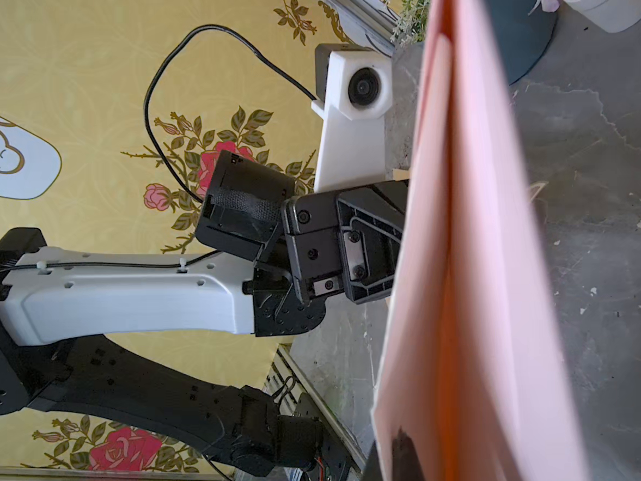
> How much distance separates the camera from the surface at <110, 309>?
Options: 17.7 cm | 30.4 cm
30.4 cm
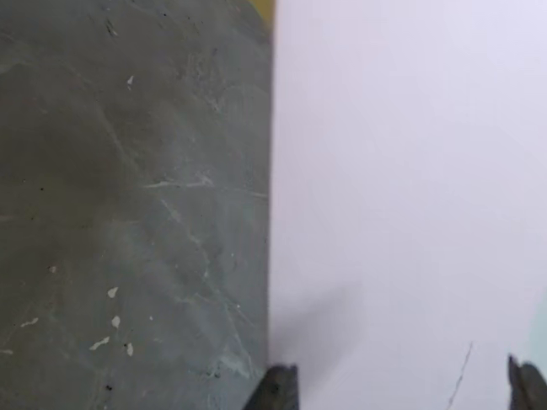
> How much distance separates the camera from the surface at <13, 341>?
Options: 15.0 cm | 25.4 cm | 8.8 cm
25.4 cm
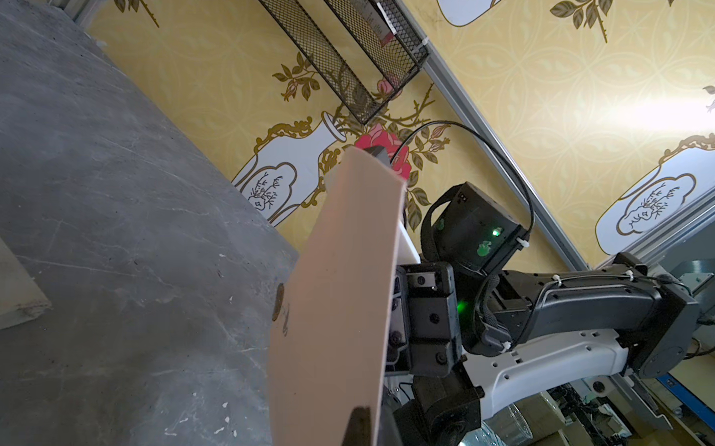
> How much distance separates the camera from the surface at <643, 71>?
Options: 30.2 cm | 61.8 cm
61.8 cm
